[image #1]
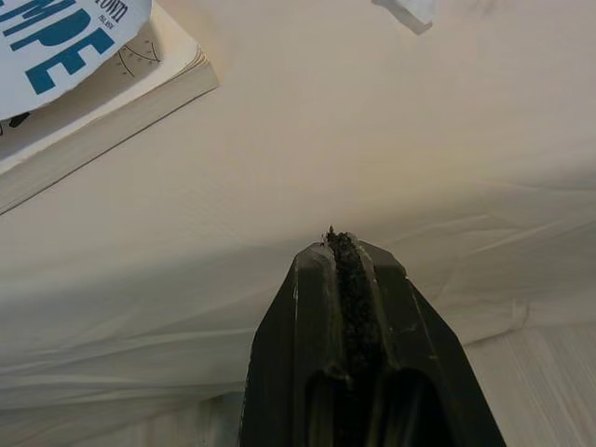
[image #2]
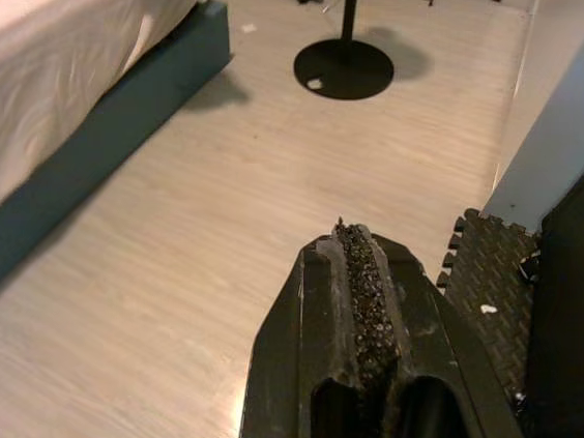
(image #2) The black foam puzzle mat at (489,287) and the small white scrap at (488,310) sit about 50 millimetres from each other.
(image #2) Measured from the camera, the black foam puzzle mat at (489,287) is 844 millimetres away.
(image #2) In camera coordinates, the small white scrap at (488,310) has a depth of 819 millimetres.
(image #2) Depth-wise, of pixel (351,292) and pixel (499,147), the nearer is pixel (351,292).
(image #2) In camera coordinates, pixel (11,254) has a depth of 906 millimetres.
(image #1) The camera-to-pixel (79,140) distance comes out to 159 millimetres.
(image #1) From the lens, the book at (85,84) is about 162 millimetres away.
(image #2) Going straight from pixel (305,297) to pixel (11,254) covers 1025 millimetres.
